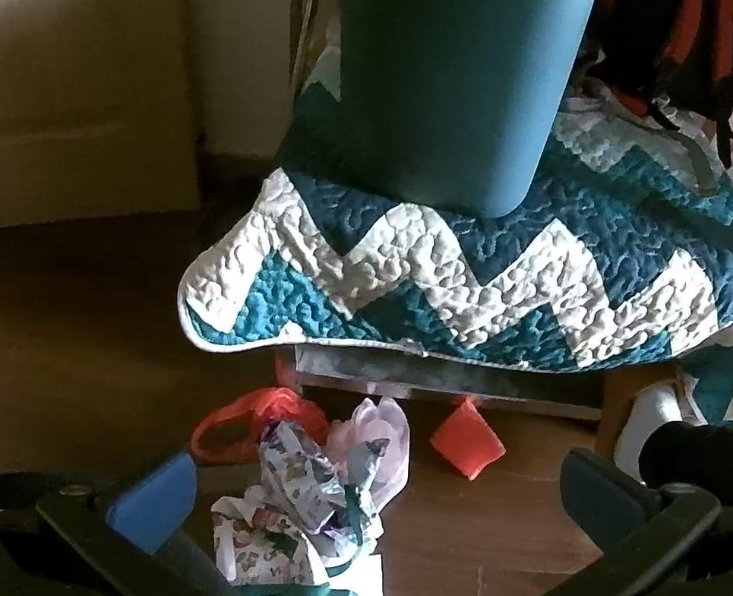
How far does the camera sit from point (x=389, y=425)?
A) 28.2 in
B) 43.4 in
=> A
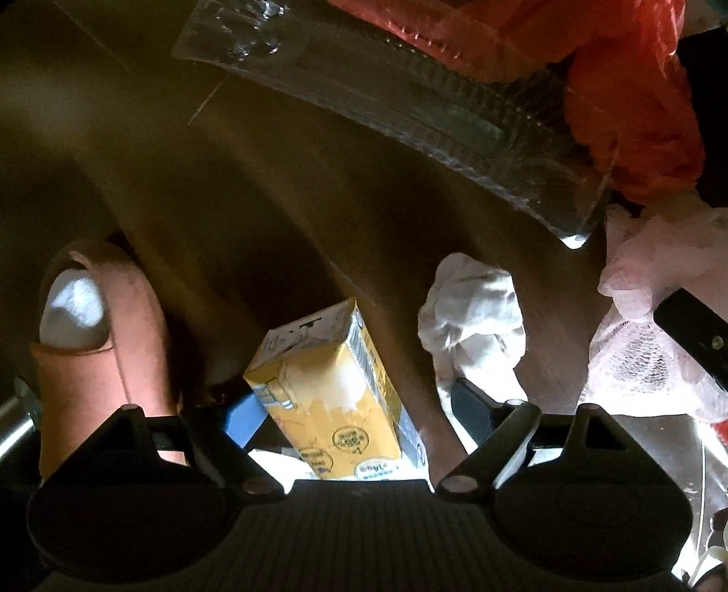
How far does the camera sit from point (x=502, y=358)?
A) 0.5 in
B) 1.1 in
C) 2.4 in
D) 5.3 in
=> D
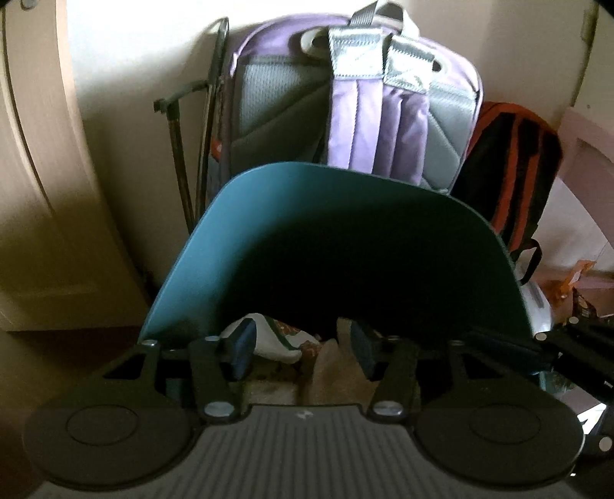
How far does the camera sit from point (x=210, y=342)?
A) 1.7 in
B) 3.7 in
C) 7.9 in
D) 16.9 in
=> B
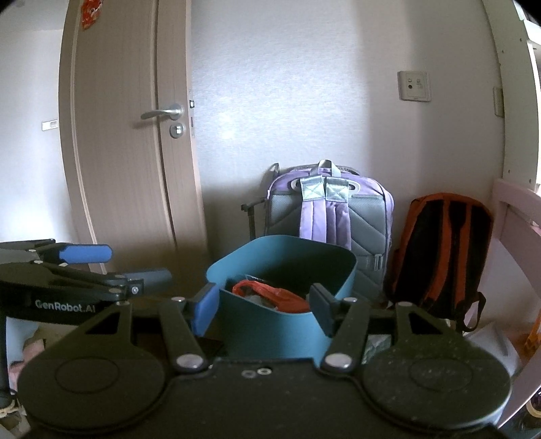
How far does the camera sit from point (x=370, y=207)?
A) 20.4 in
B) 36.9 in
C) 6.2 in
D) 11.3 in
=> A
